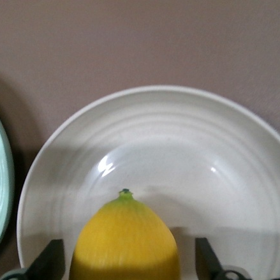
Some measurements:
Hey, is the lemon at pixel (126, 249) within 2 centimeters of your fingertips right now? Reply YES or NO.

NO

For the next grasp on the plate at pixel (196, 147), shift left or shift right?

Right, judging by the image.

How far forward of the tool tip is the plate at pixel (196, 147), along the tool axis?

I'd say 1.1 centimeters.

